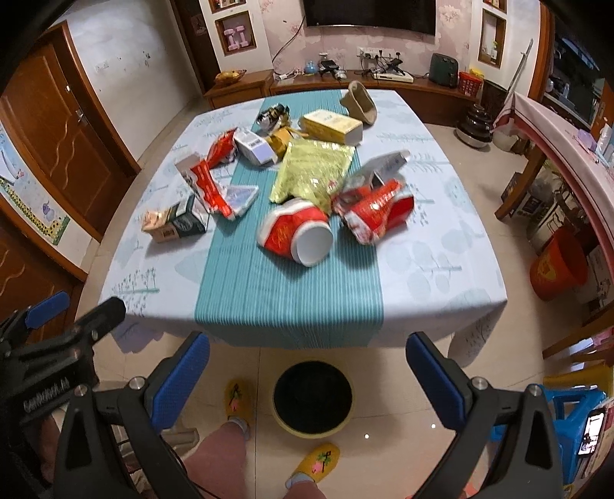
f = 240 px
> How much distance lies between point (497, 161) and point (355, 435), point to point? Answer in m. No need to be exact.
2.1 m
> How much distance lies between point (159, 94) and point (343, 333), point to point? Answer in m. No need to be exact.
3.2 m
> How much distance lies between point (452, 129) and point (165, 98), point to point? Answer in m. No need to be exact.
3.2 m
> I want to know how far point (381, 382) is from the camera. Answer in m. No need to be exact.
0.8 m
